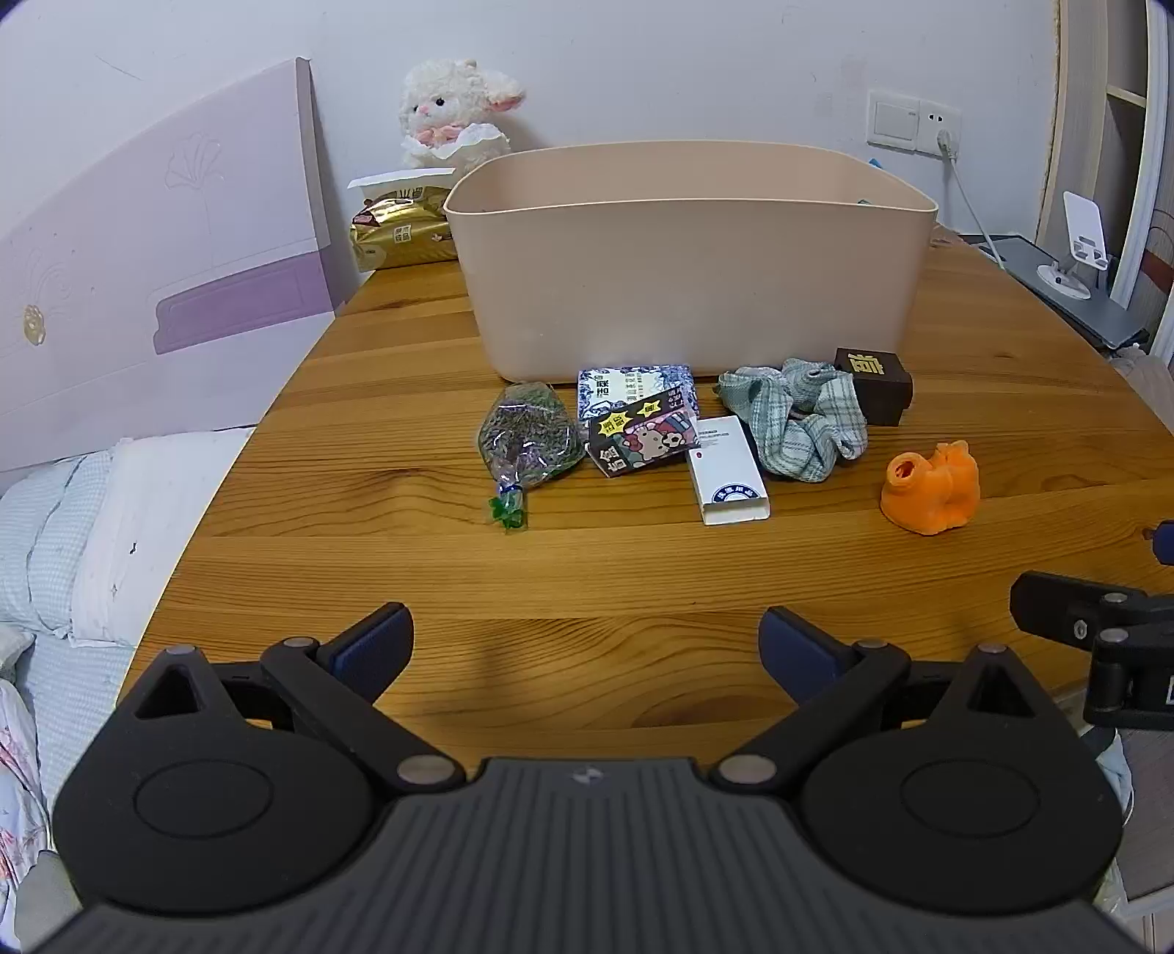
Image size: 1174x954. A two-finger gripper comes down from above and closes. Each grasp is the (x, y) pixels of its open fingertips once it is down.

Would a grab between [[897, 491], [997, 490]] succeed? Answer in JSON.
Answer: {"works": false, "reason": "finger_hits_object"}

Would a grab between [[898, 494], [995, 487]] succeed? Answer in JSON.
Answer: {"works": false, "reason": "finger_hits_object"}

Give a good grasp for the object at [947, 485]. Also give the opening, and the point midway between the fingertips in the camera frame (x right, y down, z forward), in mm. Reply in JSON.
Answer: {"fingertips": [[925, 547], [927, 448]], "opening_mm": 74, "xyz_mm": [169, 7, 238]}

